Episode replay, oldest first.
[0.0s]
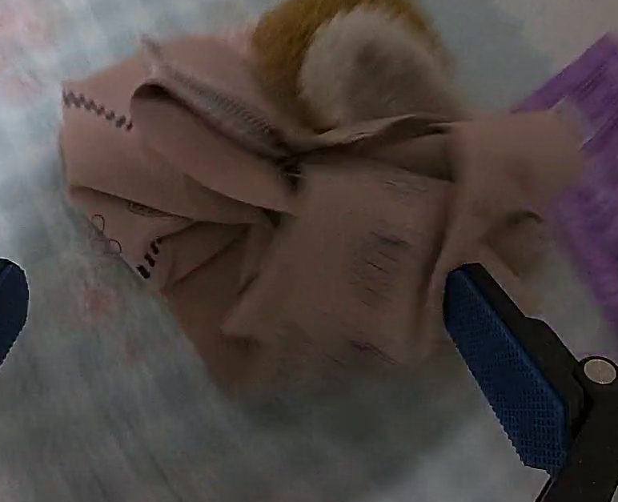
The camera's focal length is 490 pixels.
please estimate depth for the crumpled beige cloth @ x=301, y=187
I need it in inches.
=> 4.3
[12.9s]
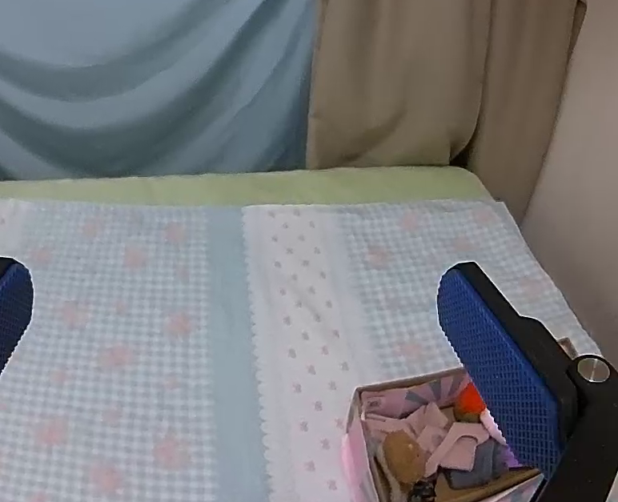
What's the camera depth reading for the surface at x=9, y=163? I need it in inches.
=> 42.9
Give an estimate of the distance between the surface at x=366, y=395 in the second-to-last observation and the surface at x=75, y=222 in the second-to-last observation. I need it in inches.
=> 3.9
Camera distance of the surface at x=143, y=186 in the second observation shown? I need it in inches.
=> 40.9
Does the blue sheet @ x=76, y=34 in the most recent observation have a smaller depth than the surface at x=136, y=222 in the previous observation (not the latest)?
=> No
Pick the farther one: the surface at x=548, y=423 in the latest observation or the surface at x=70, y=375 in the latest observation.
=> surface at x=70, y=375 in the latest observation
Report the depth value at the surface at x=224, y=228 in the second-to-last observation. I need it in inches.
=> 4.7
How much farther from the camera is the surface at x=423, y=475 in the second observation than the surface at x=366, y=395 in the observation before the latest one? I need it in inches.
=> 16.2
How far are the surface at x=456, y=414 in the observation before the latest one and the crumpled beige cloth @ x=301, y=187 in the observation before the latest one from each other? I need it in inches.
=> 3.6
